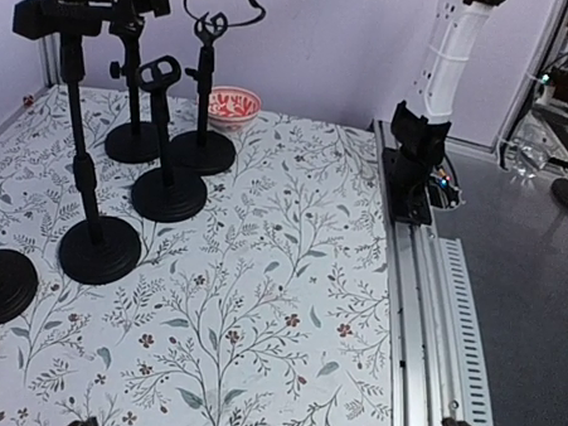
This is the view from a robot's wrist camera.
real distance the spot at pixel (411,8) to the spot at pixel (496,405) ... 66.9 cm
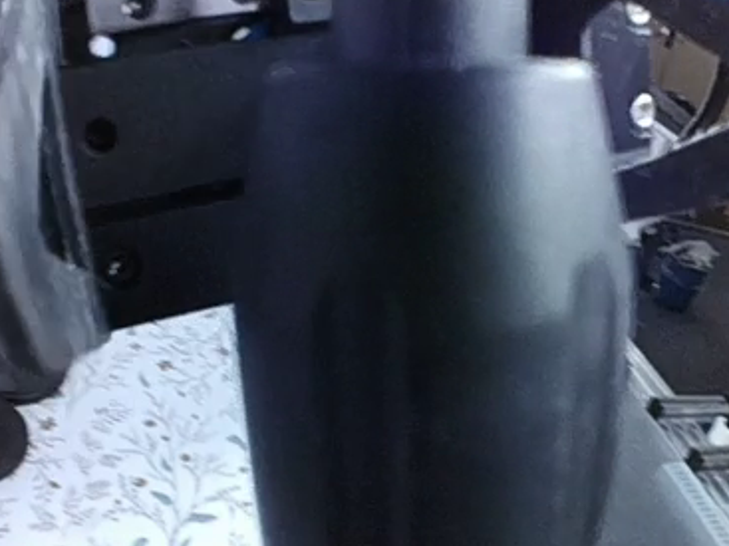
real distance the spot at pixel (726,537) to the spot at pixel (640,501) ... 11.8 cm
